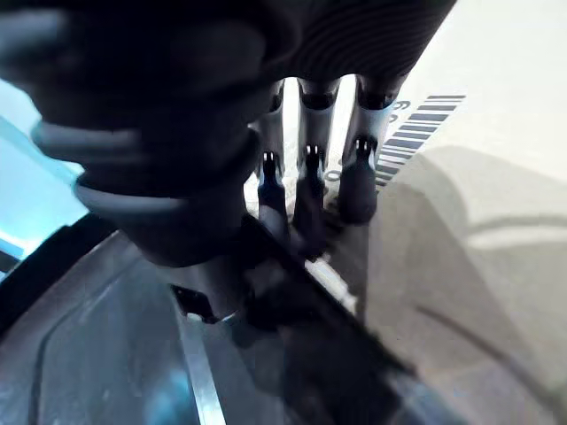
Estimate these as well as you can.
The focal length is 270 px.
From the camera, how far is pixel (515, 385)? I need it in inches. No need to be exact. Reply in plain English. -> The estimated depth of pixel (515, 385) from the camera is 3 inches.
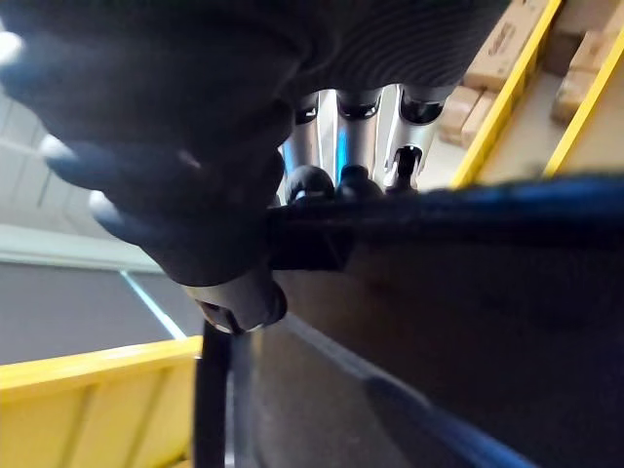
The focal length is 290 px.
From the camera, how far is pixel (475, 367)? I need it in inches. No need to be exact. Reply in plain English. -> The estimated depth of pixel (475, 367) from the camera is 3 inches.
